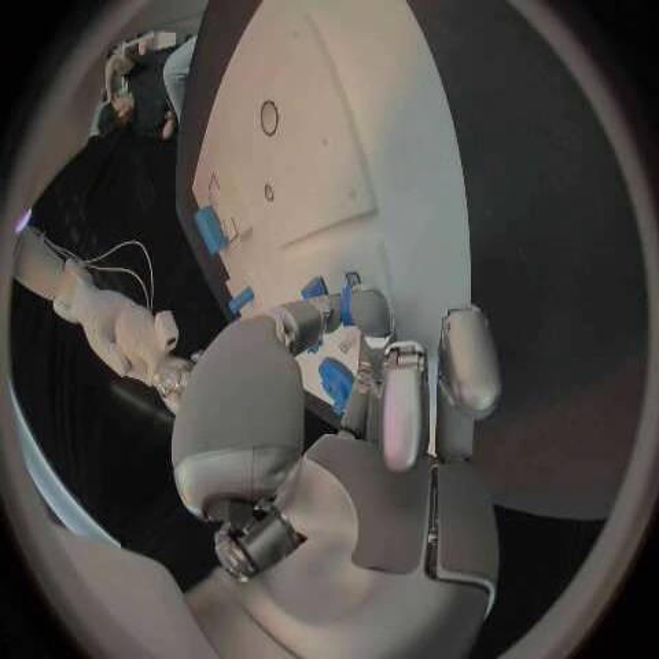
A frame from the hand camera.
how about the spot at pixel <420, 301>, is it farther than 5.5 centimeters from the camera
Yes.
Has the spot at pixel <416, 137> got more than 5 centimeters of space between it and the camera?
Yes.
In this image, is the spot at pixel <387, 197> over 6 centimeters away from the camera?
Yes.
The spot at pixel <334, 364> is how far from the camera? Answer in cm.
Close to 22.3 centimeters.
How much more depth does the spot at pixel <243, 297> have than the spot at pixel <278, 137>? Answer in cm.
About 14.3 centimeters.
